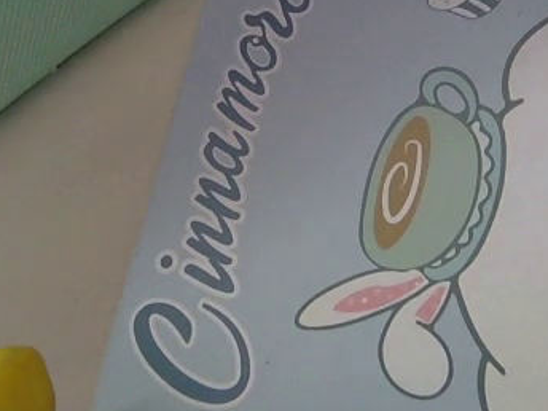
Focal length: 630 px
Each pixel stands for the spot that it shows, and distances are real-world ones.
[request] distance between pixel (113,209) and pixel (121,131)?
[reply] 2.6 cm
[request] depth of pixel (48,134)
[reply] 22.0 cm
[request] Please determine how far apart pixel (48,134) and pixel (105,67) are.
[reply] 2.9 cm
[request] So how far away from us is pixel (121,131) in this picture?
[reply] 21.3 cm
